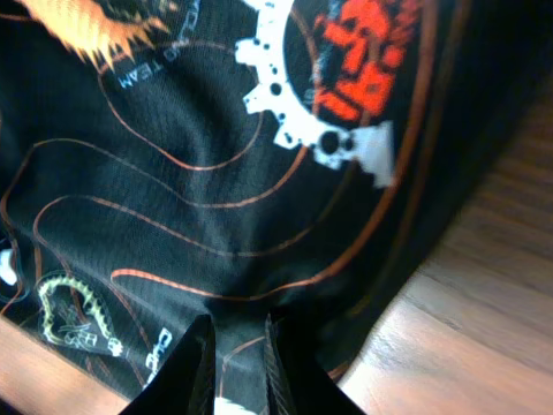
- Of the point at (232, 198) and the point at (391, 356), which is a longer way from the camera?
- the point at (391, 356)
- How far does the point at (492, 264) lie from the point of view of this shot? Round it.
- 8 cm
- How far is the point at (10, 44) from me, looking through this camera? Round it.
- 9 cm
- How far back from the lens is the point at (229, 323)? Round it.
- 9 cm
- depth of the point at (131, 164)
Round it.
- 9 cm
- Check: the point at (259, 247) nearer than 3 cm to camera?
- no
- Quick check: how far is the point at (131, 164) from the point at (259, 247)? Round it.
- 4 cm
